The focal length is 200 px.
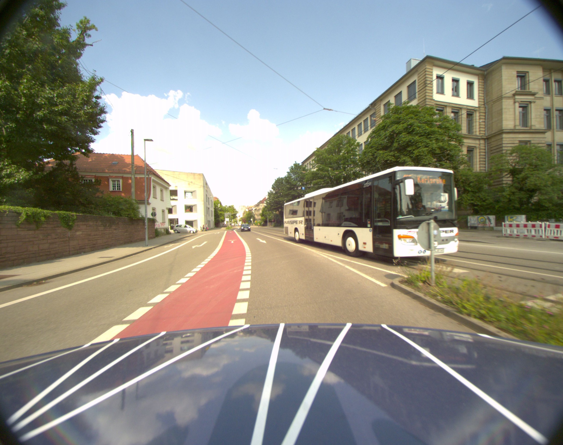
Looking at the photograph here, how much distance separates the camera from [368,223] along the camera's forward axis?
6.89 m

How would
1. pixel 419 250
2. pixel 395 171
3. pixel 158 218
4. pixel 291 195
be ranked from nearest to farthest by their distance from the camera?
pixel 419 250
pixel 395 171
pixel 158 218
pixel 291 195

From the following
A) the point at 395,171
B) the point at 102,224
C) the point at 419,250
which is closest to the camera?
the point at 419,250

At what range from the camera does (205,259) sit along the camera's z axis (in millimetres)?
9787

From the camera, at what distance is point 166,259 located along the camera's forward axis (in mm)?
10565

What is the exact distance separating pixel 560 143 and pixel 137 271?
1757 inches

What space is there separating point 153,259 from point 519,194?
28514 mm

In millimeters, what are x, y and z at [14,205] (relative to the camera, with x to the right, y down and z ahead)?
(-14081, -995, 10374)

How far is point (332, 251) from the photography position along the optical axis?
33.7 ft

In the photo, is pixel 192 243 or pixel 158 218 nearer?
pixel 192 243

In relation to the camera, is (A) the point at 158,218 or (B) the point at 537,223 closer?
(B) the point at 537,223

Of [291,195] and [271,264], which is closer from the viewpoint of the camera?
[271,264]

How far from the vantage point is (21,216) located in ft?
27.9

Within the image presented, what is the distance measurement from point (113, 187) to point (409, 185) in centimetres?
3221

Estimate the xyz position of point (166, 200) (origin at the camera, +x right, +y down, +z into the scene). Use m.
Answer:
(-18.50, -3.94, 31.63)

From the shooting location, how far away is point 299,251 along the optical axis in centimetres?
1088

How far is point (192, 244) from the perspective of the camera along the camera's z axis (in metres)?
17.4

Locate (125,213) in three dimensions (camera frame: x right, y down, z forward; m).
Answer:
(-13.75, -0.94, 17.26)

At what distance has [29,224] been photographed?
8.89 metres

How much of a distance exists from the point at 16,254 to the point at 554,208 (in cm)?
3422

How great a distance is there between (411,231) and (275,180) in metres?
58.7

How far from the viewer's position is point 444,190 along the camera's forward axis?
649 cm

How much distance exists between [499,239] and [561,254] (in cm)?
642
